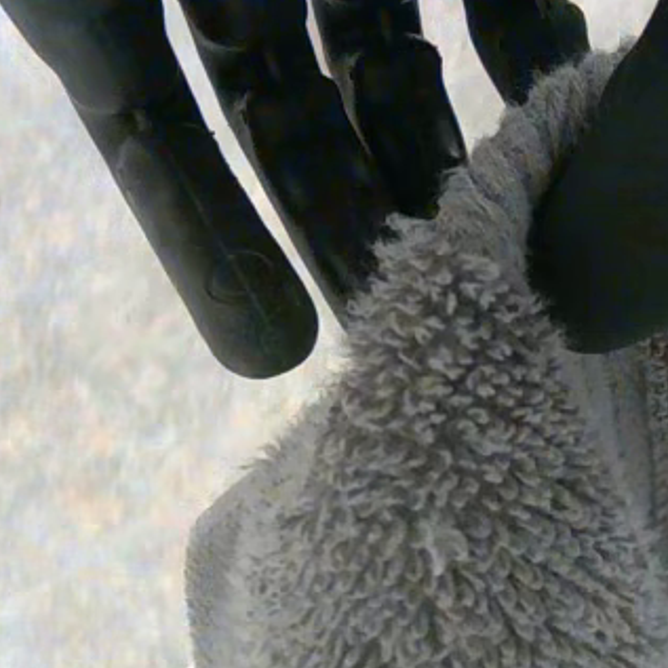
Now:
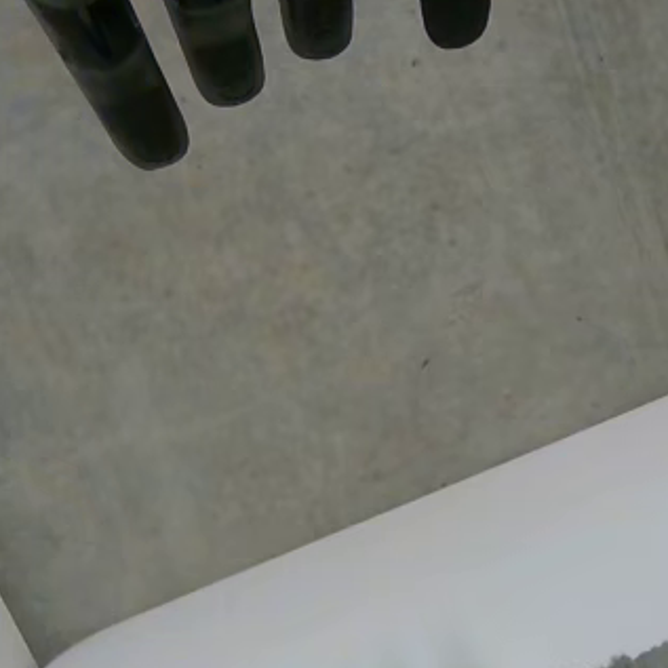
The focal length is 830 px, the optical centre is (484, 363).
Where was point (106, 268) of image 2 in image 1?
out of view
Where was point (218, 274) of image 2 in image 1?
[8, 447]
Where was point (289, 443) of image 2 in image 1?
[116, 598]
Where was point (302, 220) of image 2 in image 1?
[89, 376]
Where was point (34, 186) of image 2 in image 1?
out of view
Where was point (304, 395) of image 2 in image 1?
[123, 547]
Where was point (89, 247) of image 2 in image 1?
out of view
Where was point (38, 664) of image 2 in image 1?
out of view
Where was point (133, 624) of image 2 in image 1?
out of view
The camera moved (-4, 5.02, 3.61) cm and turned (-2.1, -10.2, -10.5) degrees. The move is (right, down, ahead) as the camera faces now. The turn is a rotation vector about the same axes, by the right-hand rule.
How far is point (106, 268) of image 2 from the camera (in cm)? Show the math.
Match in image 1: out of view, so can't triangulate
Estimated depth ≈ 59.9 cm
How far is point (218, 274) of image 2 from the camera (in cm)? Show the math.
Match in image 1: (8, 447)
Lens distortion: small
Corrected for the turn = (8, 447) rotated by (2.1, 10.2, 10.5) degrees = (184, 343)
Disparity in y = 343 - 274 = 69 px
Pixels from centre = 343 - 363 = -20 px
Depth = (focal length · move down - pixels from centre · move ahead) / disparity = (830 · 5.02 - (-20) · 3.61) / 69 = (4166.6 - (-72.2)) / 69 = 4238.8 / 69 = 61.4 cm
